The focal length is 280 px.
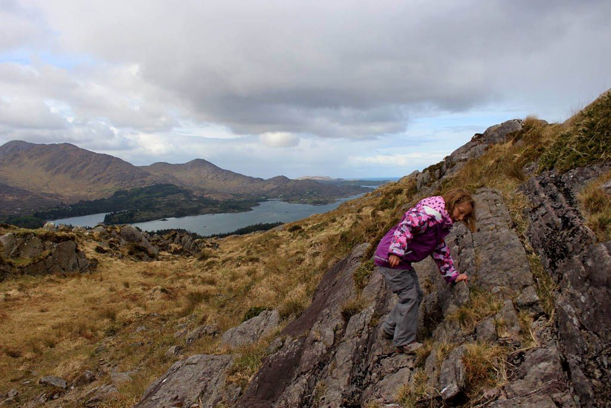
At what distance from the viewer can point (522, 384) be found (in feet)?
11.6

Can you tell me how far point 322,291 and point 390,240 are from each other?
20.2 feet

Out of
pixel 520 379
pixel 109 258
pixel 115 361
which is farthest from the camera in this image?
pixel 109 258

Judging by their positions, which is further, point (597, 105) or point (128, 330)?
point (128, 330)

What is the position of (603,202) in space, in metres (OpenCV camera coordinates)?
(4.75, -0.03, 4.49)

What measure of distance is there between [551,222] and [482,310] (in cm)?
231

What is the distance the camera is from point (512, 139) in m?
16.1

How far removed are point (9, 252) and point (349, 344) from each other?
42.0m

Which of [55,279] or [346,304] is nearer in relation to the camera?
[346,304]

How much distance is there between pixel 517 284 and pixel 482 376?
1.90 meters

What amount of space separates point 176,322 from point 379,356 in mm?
16604

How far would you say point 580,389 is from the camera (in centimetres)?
315

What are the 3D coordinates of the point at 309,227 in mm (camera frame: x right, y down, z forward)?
(490, 3016, 35594)

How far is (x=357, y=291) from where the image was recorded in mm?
8141

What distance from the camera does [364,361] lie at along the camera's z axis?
216 inches

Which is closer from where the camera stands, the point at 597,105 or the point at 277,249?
the point at 597,105

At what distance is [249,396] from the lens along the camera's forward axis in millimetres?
6895

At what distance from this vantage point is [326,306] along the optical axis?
852 centimetres

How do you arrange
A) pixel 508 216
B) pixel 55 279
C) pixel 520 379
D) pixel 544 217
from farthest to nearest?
pixel 55 279
pixel 508 216
pixel 544 217
pixel 520 379

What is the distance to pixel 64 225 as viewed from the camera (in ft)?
157

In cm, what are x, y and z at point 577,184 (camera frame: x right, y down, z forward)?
(534, -39, 552)

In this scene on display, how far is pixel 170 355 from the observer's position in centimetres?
1248

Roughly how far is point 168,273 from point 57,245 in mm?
13277
